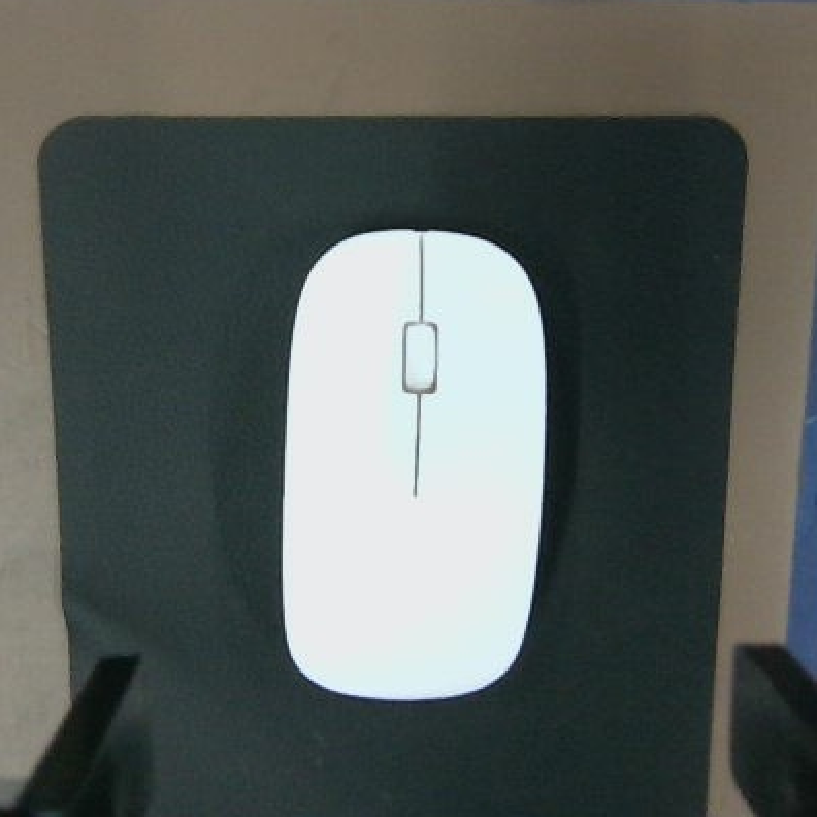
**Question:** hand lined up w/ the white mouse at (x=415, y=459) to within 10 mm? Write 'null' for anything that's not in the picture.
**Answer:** no

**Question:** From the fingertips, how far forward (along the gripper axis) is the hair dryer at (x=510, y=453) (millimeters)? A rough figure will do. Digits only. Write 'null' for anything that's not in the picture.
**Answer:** null

